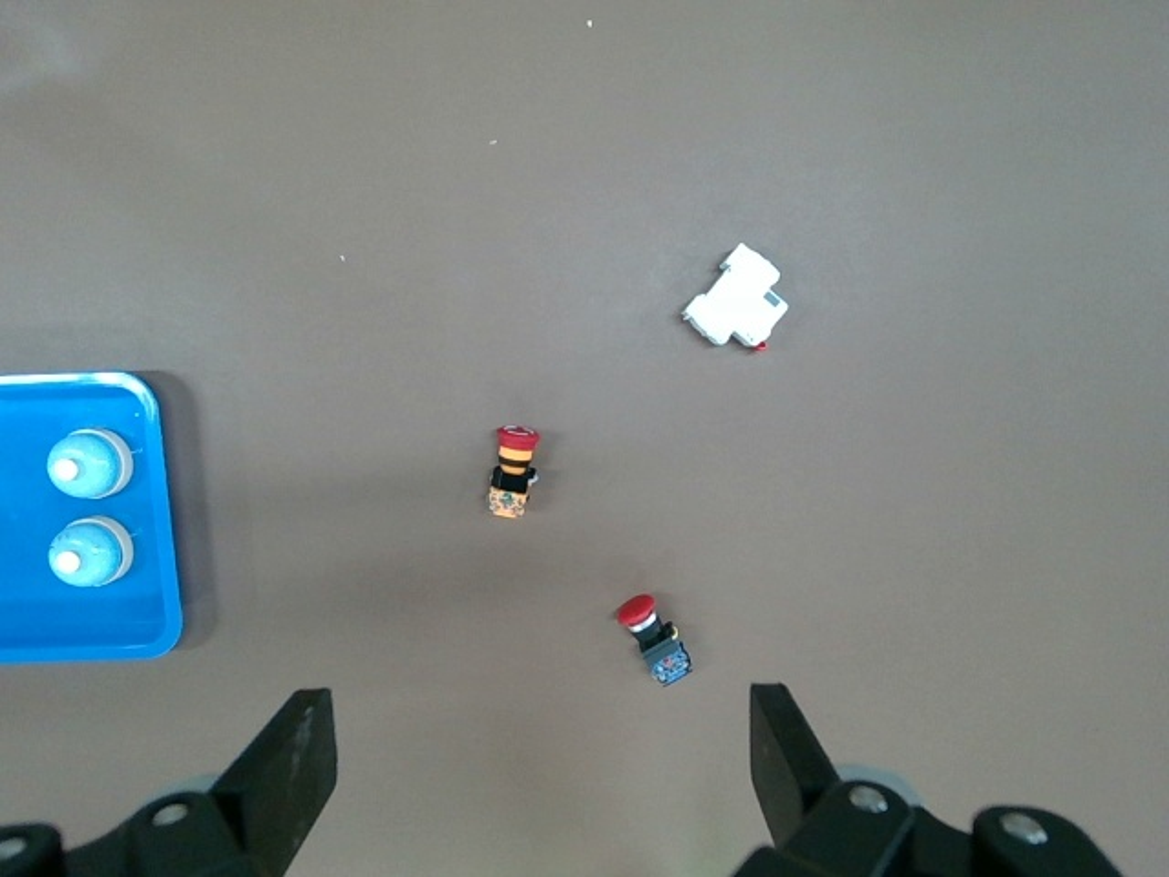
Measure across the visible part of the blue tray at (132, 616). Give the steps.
Real size ≈ 26.3 cm
Edges: (91, 373), (91, 660)
Size in the image = 660 - 373 = 287 px
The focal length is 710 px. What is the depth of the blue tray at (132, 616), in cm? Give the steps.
Depth = focal length · real size / size in the image = 710 · 26.3 / 287 = 65.1 cm
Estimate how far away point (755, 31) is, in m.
0.597
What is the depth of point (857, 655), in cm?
66.5
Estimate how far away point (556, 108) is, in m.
0.608
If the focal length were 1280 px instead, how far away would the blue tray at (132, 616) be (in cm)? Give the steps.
Depth = focal length · real size / size in the image = 1280 · 26.3 / 287 = 117.3 cm
